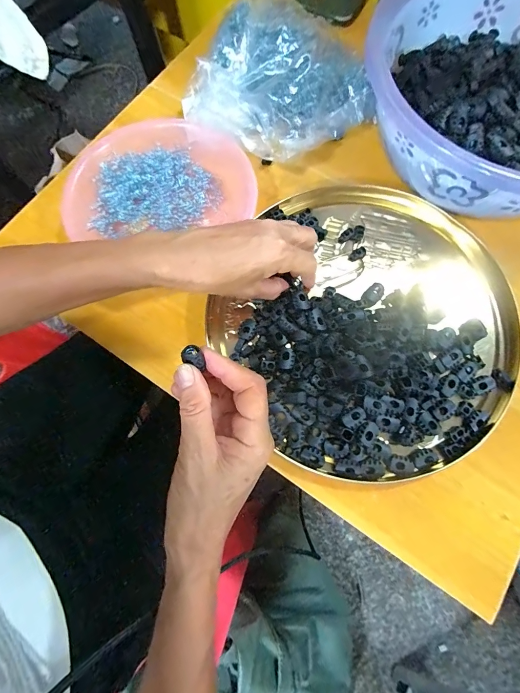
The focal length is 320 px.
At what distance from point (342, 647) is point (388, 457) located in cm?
55.0

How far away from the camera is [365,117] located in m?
0.362

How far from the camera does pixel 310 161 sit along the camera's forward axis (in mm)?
370

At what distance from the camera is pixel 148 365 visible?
0.319m

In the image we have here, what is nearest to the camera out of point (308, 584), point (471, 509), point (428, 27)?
point (471, 509)

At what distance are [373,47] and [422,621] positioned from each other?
0.970 metres

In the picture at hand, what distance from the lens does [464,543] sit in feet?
0.895

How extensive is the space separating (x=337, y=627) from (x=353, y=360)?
0.603 metres

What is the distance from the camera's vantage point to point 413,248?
0.340 meters

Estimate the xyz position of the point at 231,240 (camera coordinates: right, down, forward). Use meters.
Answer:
(-0.021, -0.081, 0.240)

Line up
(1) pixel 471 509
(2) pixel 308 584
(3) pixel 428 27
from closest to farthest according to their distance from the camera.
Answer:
1. (1) pixel 471 509
2. (3) pixel 428 27
3. (2) pixel 308 584

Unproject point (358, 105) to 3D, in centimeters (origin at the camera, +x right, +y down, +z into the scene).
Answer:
(11.2, -27.5, 35.4)

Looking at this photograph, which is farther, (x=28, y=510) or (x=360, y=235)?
(x=28, y=510)

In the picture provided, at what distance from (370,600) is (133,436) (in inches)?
24.12

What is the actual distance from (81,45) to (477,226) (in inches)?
59.41

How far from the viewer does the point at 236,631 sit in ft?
1.472

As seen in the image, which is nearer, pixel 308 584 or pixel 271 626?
pixel 271 626

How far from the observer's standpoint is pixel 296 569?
620 mm

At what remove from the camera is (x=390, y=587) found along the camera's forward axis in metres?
0.693

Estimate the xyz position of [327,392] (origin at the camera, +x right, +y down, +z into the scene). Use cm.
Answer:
(6.0, 3.9, 28.5)

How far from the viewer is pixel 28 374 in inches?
17.29

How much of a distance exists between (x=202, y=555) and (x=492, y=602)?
241mm

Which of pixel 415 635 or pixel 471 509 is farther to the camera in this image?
pixel 415 635
